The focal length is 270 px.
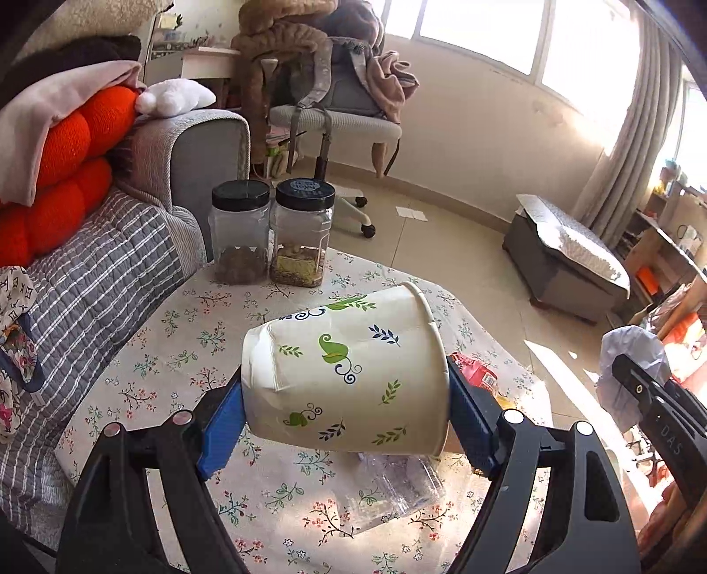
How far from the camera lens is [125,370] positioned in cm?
26.6

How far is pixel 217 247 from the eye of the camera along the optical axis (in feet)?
1.330

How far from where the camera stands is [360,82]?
31.56 inches

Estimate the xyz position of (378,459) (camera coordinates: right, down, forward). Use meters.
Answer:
(0.035, 0.191, 0.269)

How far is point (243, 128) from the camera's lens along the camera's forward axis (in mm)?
434

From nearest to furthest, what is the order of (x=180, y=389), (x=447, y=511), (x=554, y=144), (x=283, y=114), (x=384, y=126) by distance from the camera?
(x=447, y=511), (x=180, y=389), (x=283, y=114), (x=384, y=126), (x=554, y=144)

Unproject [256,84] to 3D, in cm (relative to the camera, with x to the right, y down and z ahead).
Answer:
(-34.7, -78.6, 76.4)

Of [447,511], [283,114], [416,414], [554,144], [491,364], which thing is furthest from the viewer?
[554,144]

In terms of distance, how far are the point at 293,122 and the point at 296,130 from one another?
3.0cm

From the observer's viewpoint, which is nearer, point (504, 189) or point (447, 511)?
point (447, 511)

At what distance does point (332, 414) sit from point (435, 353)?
45mm

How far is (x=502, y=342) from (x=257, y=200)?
867 millimetres

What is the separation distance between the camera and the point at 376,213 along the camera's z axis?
136.3 cm

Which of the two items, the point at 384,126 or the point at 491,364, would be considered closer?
the point at 491,364

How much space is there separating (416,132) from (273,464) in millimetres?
1767

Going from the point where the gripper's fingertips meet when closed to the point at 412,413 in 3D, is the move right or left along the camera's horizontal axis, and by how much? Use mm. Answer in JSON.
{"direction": "right", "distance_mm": 24}

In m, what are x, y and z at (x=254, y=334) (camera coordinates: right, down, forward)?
(-0.039, 0.018, 0.109)

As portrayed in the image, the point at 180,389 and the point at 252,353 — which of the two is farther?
the point at 180,389

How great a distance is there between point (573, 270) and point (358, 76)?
1.180 m

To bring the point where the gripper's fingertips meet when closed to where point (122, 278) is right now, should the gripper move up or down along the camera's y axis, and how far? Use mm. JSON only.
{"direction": "up", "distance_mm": 54}

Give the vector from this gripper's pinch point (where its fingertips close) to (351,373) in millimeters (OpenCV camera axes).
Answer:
(1, -5, -33)

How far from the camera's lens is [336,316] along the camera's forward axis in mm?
114

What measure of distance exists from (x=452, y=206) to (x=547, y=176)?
28.23 inches

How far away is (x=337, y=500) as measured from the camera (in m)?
0.224

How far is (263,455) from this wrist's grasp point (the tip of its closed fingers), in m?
0.207

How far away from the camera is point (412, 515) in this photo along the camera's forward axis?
0.218m

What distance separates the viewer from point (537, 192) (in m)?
1.381
